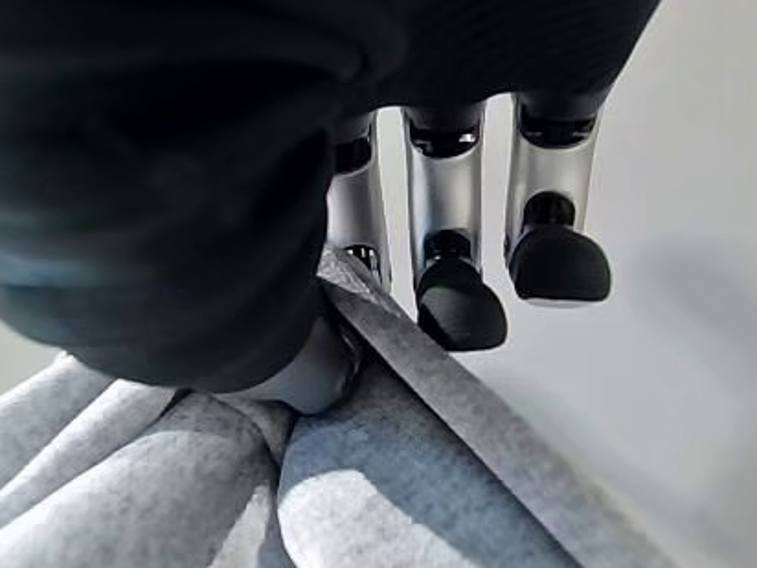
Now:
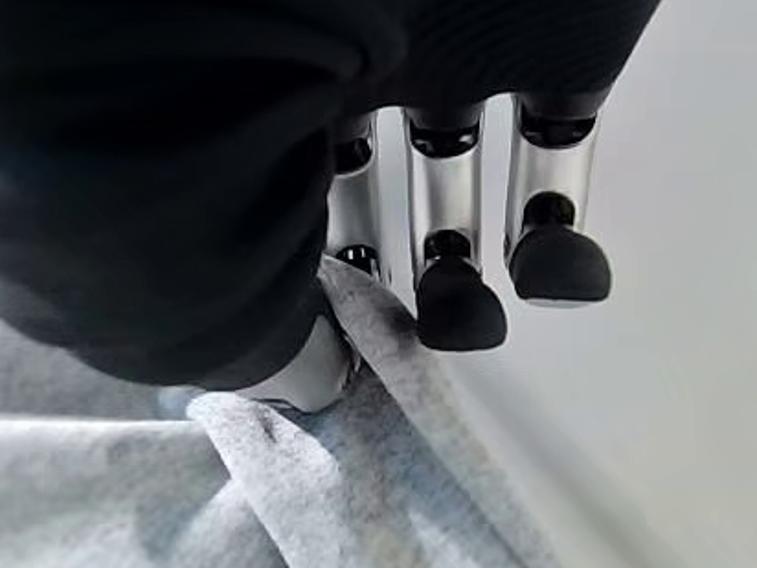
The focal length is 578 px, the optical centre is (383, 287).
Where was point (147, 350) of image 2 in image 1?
on the gripper
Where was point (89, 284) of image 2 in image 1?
on the gripper
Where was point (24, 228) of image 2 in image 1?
on the gripper
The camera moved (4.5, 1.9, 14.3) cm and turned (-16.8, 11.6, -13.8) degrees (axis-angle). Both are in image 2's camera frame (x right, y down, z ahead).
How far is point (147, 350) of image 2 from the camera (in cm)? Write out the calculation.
Same point in image 1: it moves with the camera, so can't triangulate
Estimated depth ≈ 7.5 cm
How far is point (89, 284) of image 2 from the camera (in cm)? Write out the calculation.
Same point in image 1: it moves with the camera, so can't triangulate
Estimated depth ≈ 6.2 cm
